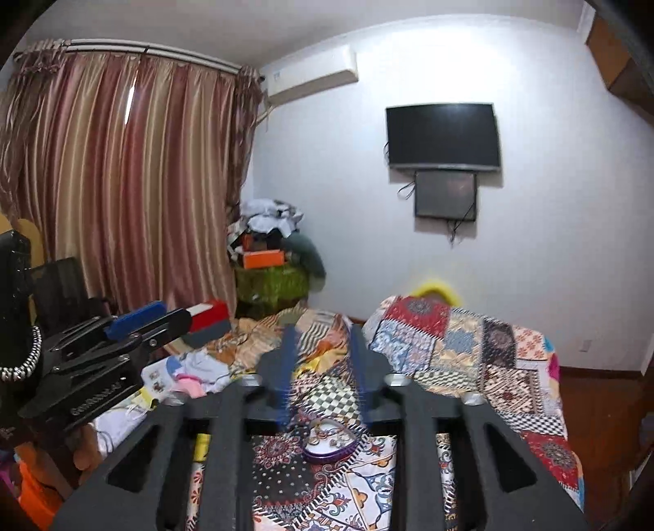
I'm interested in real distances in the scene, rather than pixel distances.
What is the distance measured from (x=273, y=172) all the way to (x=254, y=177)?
26.4 centimetres

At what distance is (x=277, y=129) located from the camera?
2021 mm

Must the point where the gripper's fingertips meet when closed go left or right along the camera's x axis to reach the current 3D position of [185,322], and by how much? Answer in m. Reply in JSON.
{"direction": "left", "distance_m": 0.095}

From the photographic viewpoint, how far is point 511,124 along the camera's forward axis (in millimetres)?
1010

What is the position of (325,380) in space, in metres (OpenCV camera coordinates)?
(0.018, 0.274, 0.584)

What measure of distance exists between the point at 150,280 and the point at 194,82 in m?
1.694

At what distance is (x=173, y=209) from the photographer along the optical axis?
1636mm

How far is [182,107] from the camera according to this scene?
1.518 m

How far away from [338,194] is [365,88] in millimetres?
873

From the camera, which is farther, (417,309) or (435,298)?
(435,298)

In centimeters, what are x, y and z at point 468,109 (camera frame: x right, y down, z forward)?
(91.5, -97.9, 110.6)

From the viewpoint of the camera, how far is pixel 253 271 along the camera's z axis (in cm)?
179.2

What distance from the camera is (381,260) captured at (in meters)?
1.747

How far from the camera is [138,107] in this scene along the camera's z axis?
1.199m

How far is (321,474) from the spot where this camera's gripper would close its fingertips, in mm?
376

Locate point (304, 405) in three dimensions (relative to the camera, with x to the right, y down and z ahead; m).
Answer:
(-0.031, 0.297, 0.498)

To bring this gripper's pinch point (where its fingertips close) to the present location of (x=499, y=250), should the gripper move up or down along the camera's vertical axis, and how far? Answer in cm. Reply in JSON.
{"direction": "up", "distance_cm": 15.5}

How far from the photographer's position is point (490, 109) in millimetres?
1022

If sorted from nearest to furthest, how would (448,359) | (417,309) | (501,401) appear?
(501,401) → (448,359) → (417,309)

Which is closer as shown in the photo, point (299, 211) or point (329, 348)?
point (329, 348)

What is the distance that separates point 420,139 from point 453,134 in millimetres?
222

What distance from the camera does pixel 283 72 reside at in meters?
1.689

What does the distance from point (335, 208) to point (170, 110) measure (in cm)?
158.1

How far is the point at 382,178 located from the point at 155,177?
1.633 m

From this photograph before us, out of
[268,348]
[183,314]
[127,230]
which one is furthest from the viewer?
[127,230]

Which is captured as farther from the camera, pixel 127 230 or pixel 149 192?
pixel 149 192

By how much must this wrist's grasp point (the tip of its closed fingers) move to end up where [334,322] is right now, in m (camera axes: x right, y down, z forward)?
(0.077, 0.228, 1.135)
